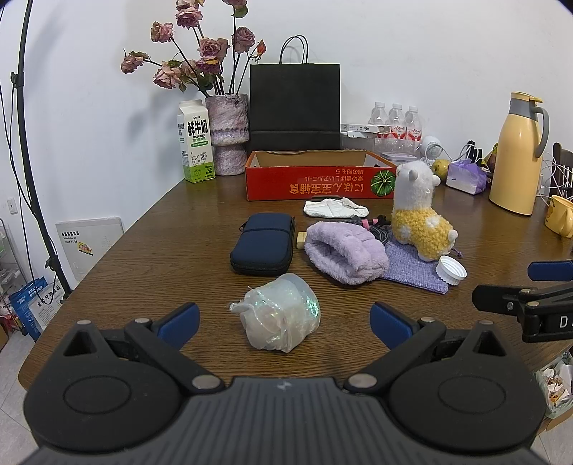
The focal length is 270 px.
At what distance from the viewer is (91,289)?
0.909 feet

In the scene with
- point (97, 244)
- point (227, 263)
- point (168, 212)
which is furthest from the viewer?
point (97, 244)

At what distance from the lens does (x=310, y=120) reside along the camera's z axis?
2.266 feet

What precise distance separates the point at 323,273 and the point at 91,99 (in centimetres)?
102.5

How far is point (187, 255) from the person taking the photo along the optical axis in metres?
0.358

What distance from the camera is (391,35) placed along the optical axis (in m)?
0.648

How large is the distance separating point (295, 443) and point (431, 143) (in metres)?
0.930

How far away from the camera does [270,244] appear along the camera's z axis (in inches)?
12.82

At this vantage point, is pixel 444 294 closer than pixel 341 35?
Yes

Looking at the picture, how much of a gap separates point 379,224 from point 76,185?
1126mm

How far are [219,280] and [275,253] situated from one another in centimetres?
7.3

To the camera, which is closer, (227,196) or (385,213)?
(385,213)

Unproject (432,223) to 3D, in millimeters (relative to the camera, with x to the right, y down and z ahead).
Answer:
(187, -18, 303)

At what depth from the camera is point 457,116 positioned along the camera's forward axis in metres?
0.764

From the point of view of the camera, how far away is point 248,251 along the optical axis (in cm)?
31.4

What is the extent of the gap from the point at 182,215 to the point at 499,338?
51.6 cm

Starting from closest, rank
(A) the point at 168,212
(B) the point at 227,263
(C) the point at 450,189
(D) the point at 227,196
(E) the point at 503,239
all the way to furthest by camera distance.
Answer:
(B) the point at 227,263
(E) the point at 503,239
(A) the point at 168,212
(D) the point at 227,196
(C) the point at 450,189

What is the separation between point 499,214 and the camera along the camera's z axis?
48.3 centimetres

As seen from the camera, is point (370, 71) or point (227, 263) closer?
point (227, 263)

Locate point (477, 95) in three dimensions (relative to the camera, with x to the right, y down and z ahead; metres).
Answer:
(0.740, -0.549, 0.716)

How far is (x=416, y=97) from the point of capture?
0.746 meters

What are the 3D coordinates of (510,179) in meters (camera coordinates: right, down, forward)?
(0.556, -0.146, 0.472)

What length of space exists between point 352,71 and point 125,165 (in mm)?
849
